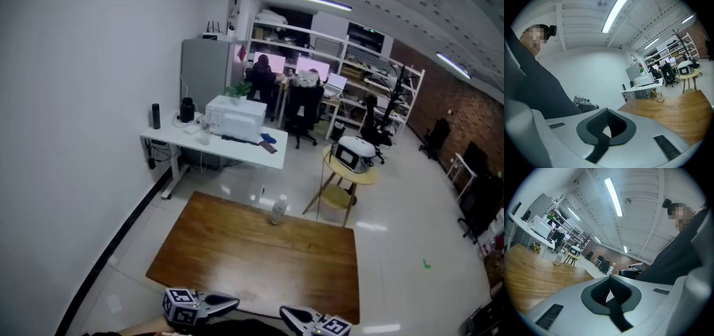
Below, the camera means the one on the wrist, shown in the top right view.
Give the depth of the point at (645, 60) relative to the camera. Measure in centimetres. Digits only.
323.8
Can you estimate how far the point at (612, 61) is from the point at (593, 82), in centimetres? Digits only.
115.0
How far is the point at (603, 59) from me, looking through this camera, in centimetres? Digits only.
177.1
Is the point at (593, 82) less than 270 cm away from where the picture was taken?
Yes
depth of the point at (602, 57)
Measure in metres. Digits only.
1.785
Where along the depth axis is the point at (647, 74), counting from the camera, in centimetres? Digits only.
102.9
